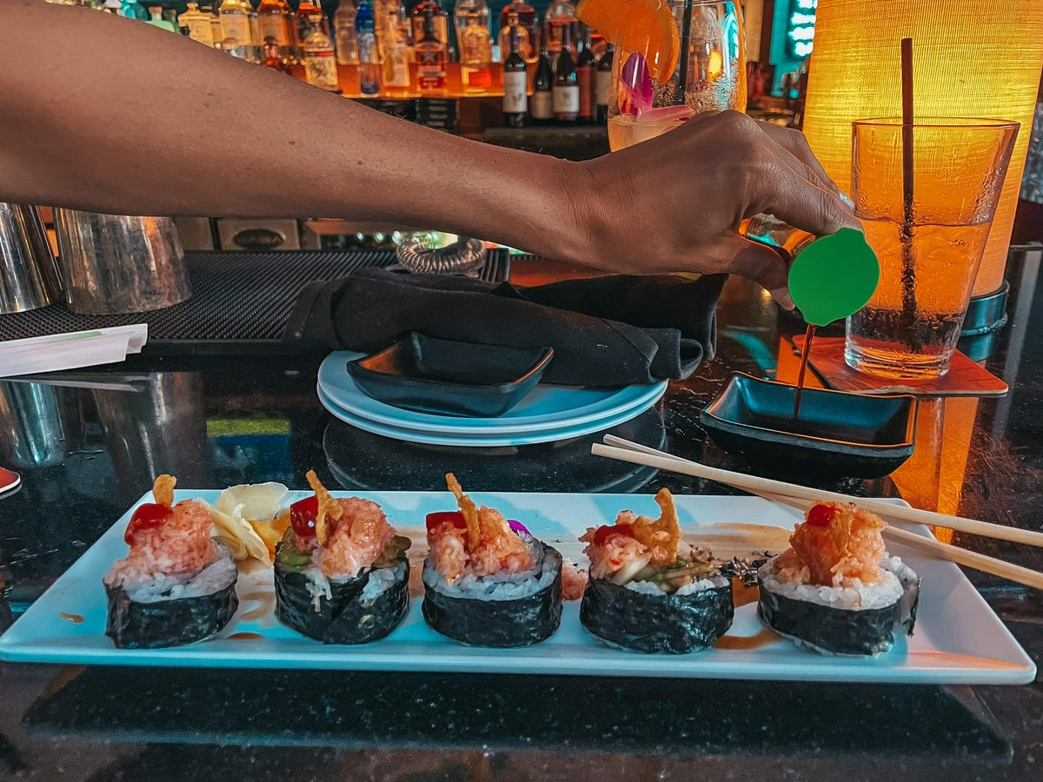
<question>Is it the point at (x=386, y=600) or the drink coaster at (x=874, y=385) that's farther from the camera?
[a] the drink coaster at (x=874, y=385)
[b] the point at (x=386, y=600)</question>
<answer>[a] the drink coaster at (x=874, y=385)</answer>
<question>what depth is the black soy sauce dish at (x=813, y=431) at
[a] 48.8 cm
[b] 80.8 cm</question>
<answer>[a] 48.8 cm</answer>
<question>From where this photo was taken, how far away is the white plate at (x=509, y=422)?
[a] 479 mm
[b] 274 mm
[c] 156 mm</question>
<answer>[a] 479 mm</answer>
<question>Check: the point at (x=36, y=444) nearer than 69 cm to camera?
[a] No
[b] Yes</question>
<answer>[b] Yes</answer>
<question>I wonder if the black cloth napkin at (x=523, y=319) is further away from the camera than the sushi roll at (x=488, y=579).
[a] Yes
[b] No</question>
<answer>[a] Yes</answer>
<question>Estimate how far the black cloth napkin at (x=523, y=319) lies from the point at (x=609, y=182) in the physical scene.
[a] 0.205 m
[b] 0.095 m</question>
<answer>[b] 0.095 m</answer>
